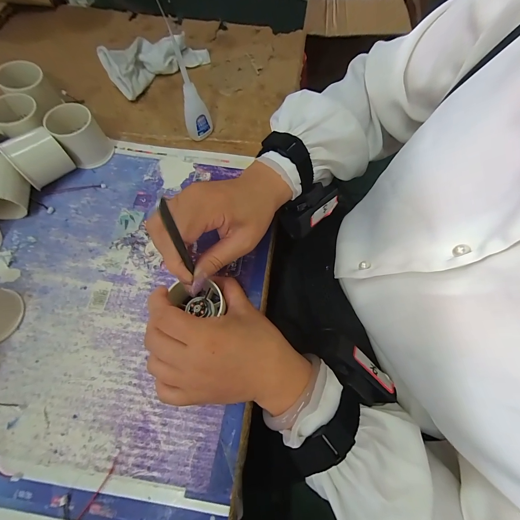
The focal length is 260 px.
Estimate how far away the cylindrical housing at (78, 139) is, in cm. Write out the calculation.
Edge pixels: (56, 105), (104, 163)
Real size: about 9.2 cm
Size in pixels = sqrt((104 - 56)^2 + (163 - 105)^2) = 75 px
Depth = focal length * real size / size in pixels = 260 * 9.2 / 75 = 31.9 cm
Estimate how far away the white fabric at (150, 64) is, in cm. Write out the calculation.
Edge pixels: (120, 91), (206, 49)
Real size: about 14.6 cm
Size in pixels = sqrt((206 - 120)^2 + (91 - 49)^2) = 96 px
Depth = focal length * real size / size in pixels = 260 * 14.6 / 96 = 39.5 cm
